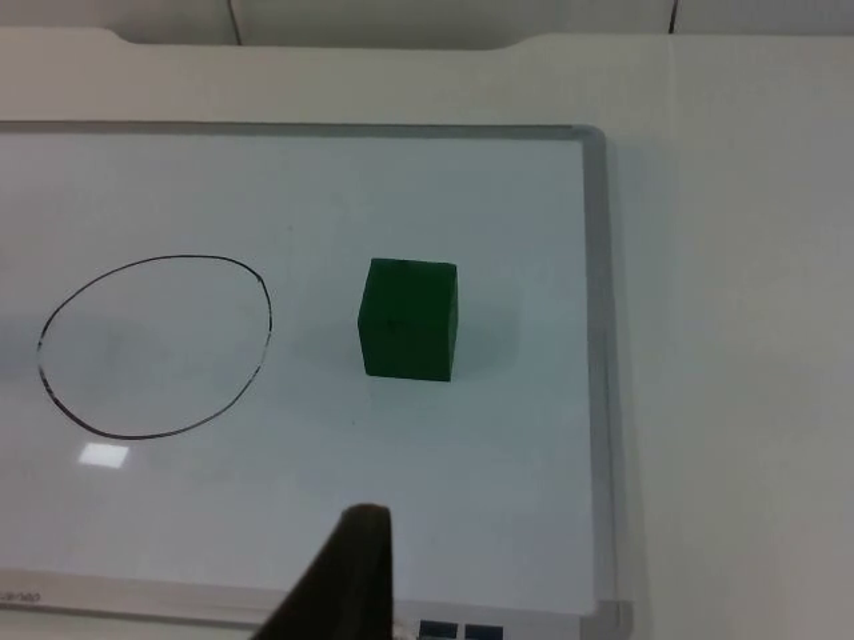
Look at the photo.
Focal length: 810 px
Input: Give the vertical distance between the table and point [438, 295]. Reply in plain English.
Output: It's 55mm up.
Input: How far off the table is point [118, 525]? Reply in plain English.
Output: It's 0mm up.
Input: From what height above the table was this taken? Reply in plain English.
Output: It's 377mm up.
